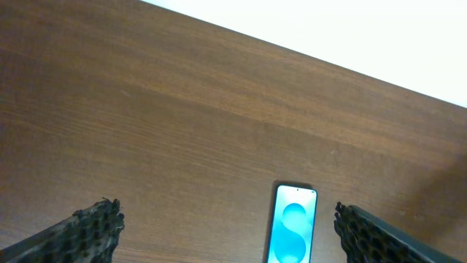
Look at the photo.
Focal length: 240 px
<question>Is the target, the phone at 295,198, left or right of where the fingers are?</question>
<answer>right</answer>
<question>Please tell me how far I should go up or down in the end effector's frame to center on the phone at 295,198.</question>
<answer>down: 21.2 centimeters</answer>
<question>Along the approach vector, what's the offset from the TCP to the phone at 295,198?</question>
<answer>approx. 24.8 centimeters</answer>
